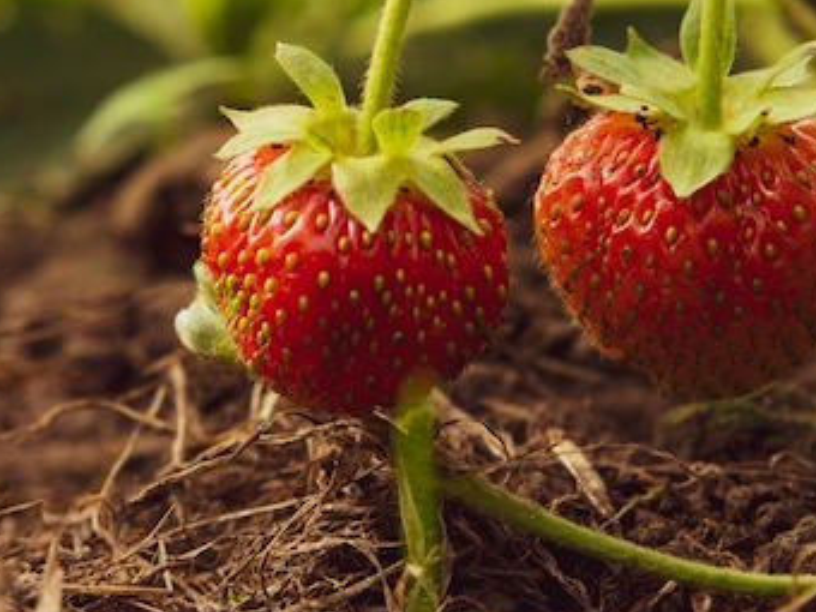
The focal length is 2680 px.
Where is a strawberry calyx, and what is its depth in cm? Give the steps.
Pixel: (356, 145)
Edge pixels: (222, 111), (512, 140)
Size in pixels = sqrt((512 - 222)**2 + (140 - 111)**2) = 291 px
Actual size ~ 2.8 cm
Depth = focal length * actual size / size in pixels = 2680 * 2.8 / 291 = 25.8 cm
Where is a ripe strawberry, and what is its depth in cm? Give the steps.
Pixel: (346, 253)
Edge pixels: (298, 51), (385, 406)
Size in pixels = sqrt((385 - 298)**2 + (406 - 51)**2) = 366 px
Actual size ~ 3.5 cm
Depth = focal length * actual size / size in pixels = 2680 * 3.5 / 366 = 25.6 cm
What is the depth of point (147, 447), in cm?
31.4
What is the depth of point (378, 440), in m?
0.266
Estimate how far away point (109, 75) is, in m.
0.520
